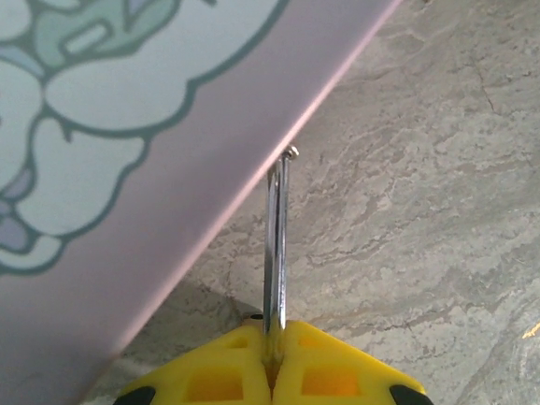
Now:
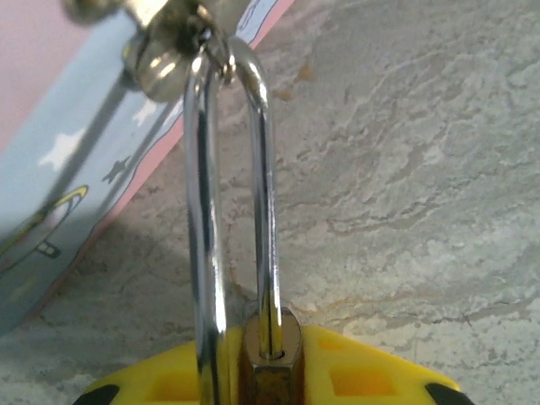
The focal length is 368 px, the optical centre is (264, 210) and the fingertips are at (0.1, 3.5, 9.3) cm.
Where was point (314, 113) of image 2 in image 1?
[297, 172]
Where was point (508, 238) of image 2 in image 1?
[435, 263]
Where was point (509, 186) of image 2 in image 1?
[436, 225]
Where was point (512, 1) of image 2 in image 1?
[436, 91]
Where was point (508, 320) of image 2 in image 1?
[436, 324]
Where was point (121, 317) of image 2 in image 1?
[139, 344]
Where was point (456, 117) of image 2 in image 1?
[400, 175]
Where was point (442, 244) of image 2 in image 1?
[390, 270]
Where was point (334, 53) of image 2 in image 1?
[312, 126]
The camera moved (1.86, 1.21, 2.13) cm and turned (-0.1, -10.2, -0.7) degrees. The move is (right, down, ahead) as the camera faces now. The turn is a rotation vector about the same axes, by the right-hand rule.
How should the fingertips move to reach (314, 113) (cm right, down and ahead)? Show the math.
In image 1: (297, 172)
Lens distortion: small
Without the rotation = (297, 172) rotated by (0.1, 10.2, 0.7) degrees = (365, 171)
Disparity in y = 171 - 113 = 58 px
Pixels from centre = 171 - 210 = -39 px
Depth = (focal length · move down - pixels from centre · move ahead) / disparity = (368 · 1.21 - (-39) · 2.13) / 58 = (445.28 - (-83.07)) / 58 = 528.35 / 58 = 9.1 cm
Right of the camera = (x - centre x) · depth / focal length = (314 - 264) · 9.1 / 368 = 1.2 cm
Down from the camera = (y - centre y) · depth / focal length = (113 - 210) · 9.1 / 368 = -2.4 cm
Offset = (right, down, depth) - fingertips = (1.2, -2.4, 9.1) - (0.1, 3.5, 9.3) = (1.1, -5.9, -0.2) cm
If I closed now, would that point be between the fingertips? no
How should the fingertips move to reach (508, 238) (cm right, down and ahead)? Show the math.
In image 1: (435, 263)
Lens distortion: small
Without the rotation = (435, 263) rotated by (0.1, 10.2, 0.7) degrees = (522, 271)
Disparity in y = 271 - 238 = 33 px
Pixels from centre = 271 - 210 = 61 px
Depth = (focal length · move down - pixels from centre · move ahead) / disparity = (368 · 1.21 - 61 · 2.13) / 33 = (445.28 - 129.93) / 33 = 315.35 / 33 = 9.6 cm
Right of the camera = (x - centre x) · depth / focal length = (508 - 264) · 9.6 / 368 = 6.4 cm
Down from the camera = (y - centre y) · depth / focal length = (238 - 210) · 9.6 / 368 = 0.7 cm
Offset = (right, down, depth) - fingertips = (6.4, 0.7, 9.6) - (0.1, 3.5, 9.3) = (6.3, -2.8, 0.3) cm
If I closed now, would that point be between the fingertips? no
